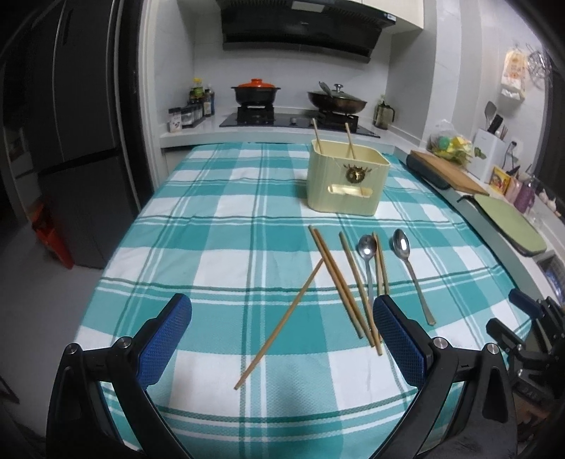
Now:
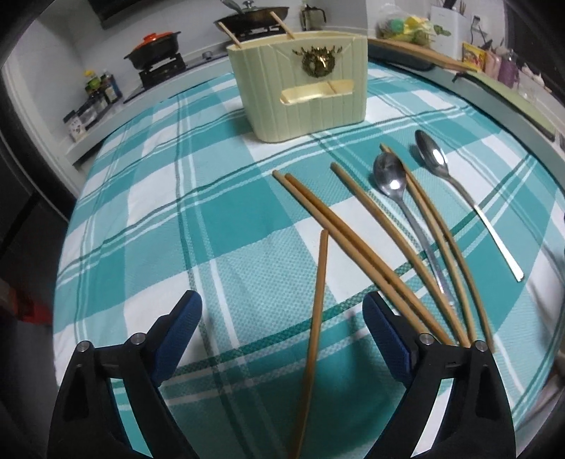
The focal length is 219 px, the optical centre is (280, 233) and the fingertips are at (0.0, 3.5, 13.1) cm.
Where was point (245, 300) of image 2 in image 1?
[275, 270]
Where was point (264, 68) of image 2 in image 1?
[326, 169]
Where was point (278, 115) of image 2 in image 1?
[323, 197]
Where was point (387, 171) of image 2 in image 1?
[366, 243]
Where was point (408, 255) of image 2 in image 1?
[357, 282]
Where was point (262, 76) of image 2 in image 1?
[323, 173]
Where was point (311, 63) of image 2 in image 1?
[351, 174]
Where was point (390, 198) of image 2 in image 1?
[362, 258]
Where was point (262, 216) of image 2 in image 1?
[296, 242]
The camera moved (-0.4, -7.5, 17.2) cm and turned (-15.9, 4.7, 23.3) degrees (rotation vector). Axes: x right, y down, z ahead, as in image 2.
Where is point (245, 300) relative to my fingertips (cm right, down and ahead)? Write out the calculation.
Same point in image 1: (275, 270)
Lens distortion: small
Corrected for the turn = (275, 270) rotated by (15.9, -4.7, -23.3) degrees = (260, 213)
Parallax in y = 213 − 300 = -87 px
Pixels from centre = 213 − 233 = -20 px
Depth = (focal length × move down − pixels from centre × move ahead) / parallax = (219 × (-7.5) − (-20) × 17.2) / (-87) = (-1642.5 − (-344)) / (-87) = -1298.5 / (-87) = 14.9 cm
Right of the camera ≈ -2.5 cm
Down from the camera ≈ 4.7 cm
From the fingertips = (right, down, depth) − fingertips = (-2.5, 4.7, 14.9) − (0.0, 3.5, 13.1) = (-2.5, 1.2, 1.8) cm
Would the fingertips close on that exact spot? maybe
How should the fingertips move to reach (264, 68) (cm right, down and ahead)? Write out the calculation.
Same point in image 1: (326, 169)
Lens distortion: too large to triangulate
Depth by eye ≈ 17.2 cm
Right of the camera ≈ -1.6 cm
Down from the camera ≈ -16.6 cm
From the fingertips = (right, down, depth) − fingertips = (-1.6, -16.6, 17.2) − (0.0, 3.5, 13.1) = (-1.6, -20.1, 4.1) cm
Would the fingertips close on that exact spot? no
